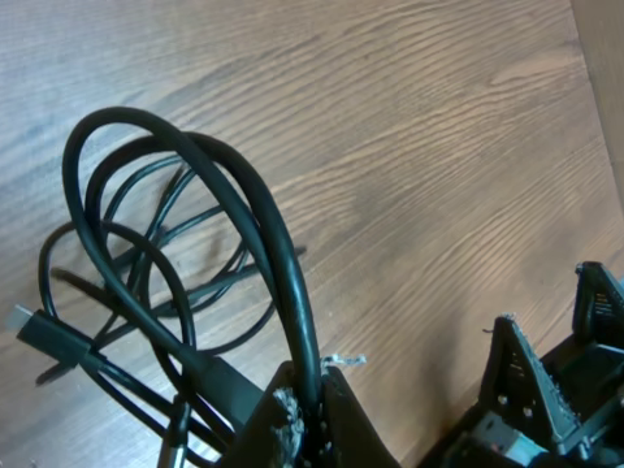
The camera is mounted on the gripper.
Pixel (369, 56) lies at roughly four hundred sixty-one millimetres from the camera.
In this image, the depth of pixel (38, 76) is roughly three hundred seven millimetres.
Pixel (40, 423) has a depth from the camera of three hundred six millimetres.
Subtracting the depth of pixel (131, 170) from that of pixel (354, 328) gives one hundred ten millimetres.
